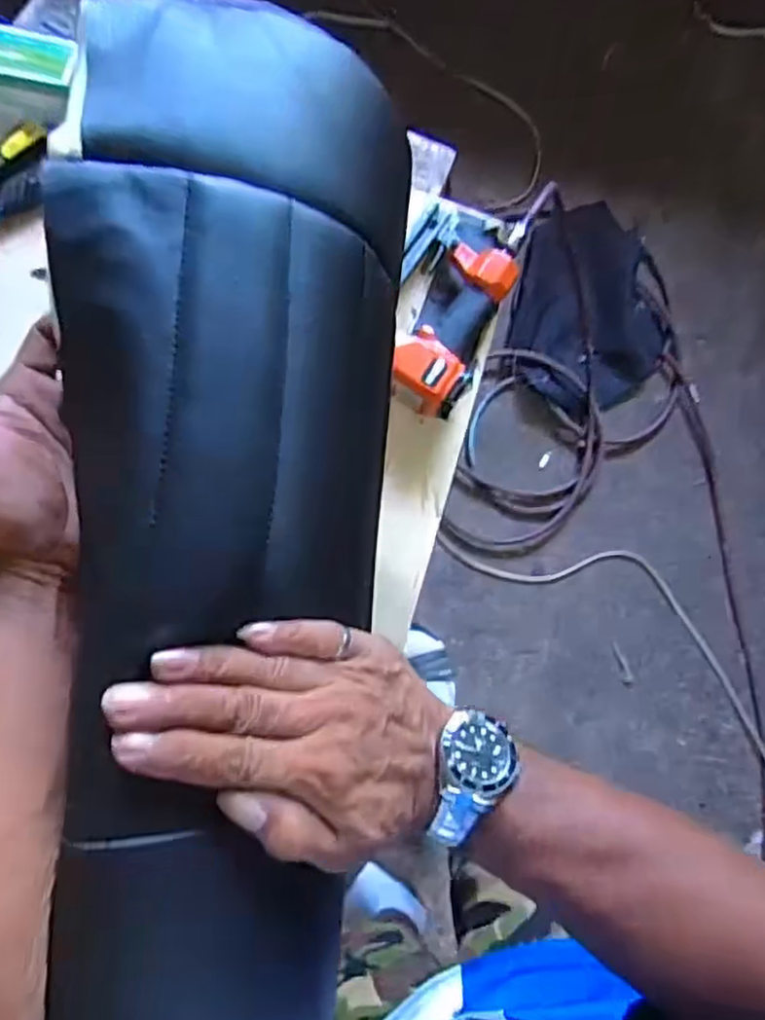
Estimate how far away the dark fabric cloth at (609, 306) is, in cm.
133.5
